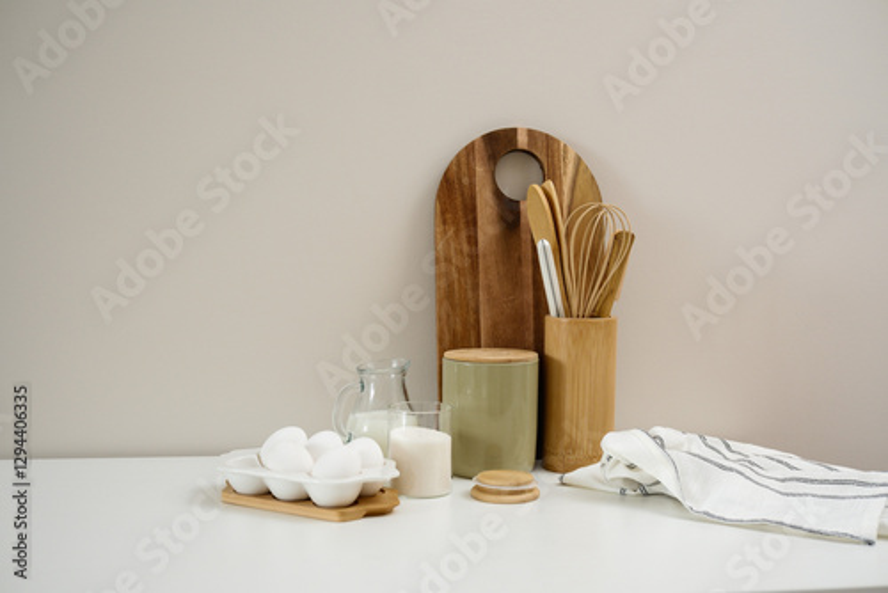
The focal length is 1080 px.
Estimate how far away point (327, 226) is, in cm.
116.9
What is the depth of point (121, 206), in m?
1.140
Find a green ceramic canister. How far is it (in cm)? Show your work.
Pixel: (491, 409)
Edges: (489, 348), (494, 467)
Size in pixels = sqrt((494 - 489)**2 + (467 - 348)**2) = 119 px
True size ~ 11.7 cm
Distance from the camera = focal length * true size / size in pixels = 1080 * 11.7 / 119 = 106.2 cm
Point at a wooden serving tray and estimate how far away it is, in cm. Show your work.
Pixel: (315, 510)
Edges: (222, 501), (400, 503)
Size in pixels = sqrt((400 - 222)**2 + (503 - 501)**2) = 178 px
True size ~ 15.7 cm
Distance from the camera = focal length * true size / size in pixels = 1080 * 15.7 / 178 = 95.3 cm
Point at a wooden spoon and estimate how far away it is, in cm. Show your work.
Pixel: (560, 238)
Edges: (549, 180), (569, 316)
Size in pixels = sqrt((569 - 549)**2 + (316 - 180)**2) = 137 px
True size ~ 13.9 cm
Distance from the camera = focal length * true size / size in pixels = 1080 * 13.9 / 137 = 109.6 cm
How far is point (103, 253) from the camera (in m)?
1.139
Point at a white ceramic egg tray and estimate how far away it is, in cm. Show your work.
Pixel: (301, 482)
Edges: (219, 469), (396, 476)
Size in pixels = sqrt((396 - 219)**2 + (476 - 469)**2) = 177 px
True size ~ 15.8 cm
Distance from the camera = focal length * true size / size in pixels = 1080 * 15.8 / 177 = 96.4 cm
